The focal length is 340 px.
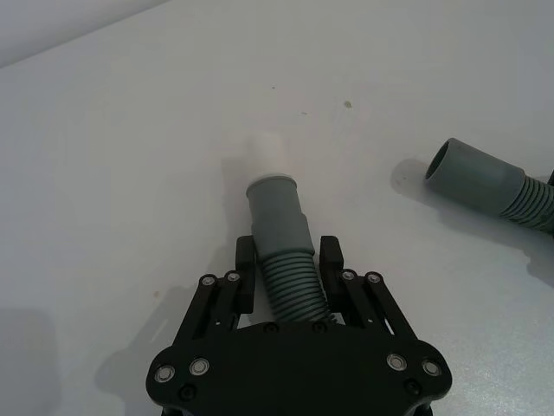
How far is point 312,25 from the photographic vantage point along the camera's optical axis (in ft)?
0.723

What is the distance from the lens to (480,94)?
0.713 ft

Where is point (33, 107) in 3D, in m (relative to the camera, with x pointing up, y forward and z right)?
(0.049, 0.160, -0.115)

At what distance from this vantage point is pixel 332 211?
156 millimetres

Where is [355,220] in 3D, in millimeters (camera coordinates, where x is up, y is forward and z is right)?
(-5, 156, 36)

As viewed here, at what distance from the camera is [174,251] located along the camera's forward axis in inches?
5.39

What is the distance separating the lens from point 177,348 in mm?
97

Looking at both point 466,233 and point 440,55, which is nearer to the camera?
point 466,233

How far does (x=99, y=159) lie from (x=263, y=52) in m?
0.112

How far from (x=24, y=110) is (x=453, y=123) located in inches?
8.91

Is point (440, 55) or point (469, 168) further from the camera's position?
point (440, 55)

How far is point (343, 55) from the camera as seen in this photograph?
8.31 inches

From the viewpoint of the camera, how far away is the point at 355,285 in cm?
13.1

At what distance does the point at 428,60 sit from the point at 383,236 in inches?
5.55

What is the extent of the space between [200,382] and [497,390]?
12.0cm

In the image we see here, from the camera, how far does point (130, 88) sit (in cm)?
17.2

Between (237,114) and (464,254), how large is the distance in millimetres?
130

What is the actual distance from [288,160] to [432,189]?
2.87 inches

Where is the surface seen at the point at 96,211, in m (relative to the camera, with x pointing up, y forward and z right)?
(-0.001, 0.140, -0.074)

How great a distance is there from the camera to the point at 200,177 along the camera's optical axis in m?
0.154
